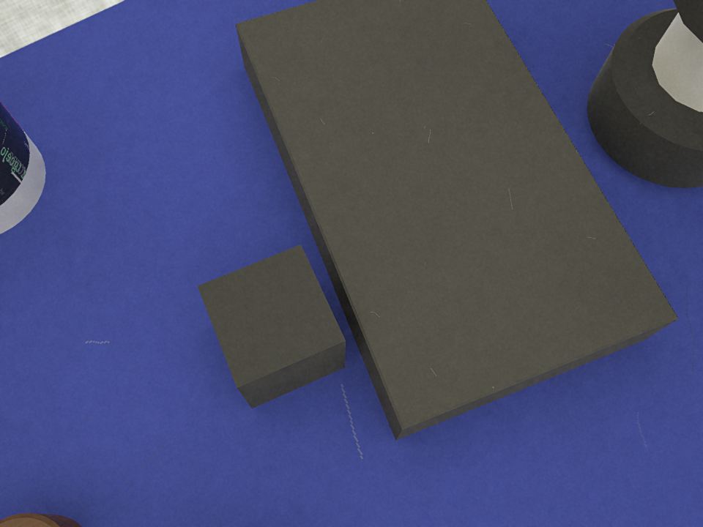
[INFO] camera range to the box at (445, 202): 0.234 m.
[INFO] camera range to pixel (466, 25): 0.265 m.
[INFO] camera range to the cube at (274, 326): 0.207 m.
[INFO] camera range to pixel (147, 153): 0.272 m.
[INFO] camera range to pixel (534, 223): 0.232 m.
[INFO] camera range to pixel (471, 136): 0.245 m.
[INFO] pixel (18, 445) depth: 0.227 m.
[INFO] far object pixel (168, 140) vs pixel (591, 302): Pixel (168, 140).
